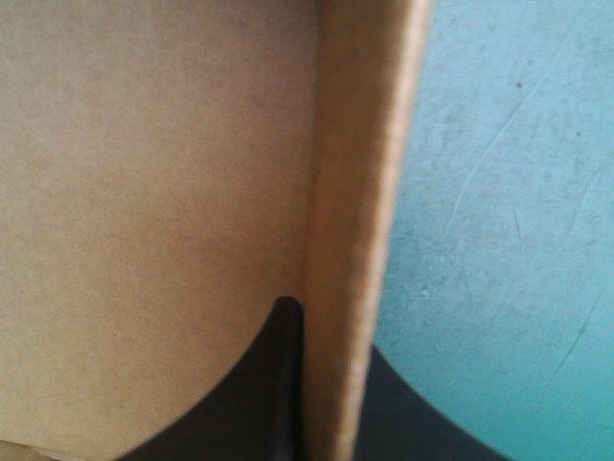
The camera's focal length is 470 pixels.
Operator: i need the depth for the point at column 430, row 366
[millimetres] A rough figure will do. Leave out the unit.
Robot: 198
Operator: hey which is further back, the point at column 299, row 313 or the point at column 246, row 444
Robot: point at column 299, row 313
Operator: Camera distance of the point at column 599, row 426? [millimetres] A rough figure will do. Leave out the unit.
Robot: 200
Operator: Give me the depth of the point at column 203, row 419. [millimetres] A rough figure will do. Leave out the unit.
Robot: 69
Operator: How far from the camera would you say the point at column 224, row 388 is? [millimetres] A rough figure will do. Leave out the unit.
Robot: 79
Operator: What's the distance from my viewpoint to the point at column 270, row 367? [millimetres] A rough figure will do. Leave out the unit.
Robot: 86
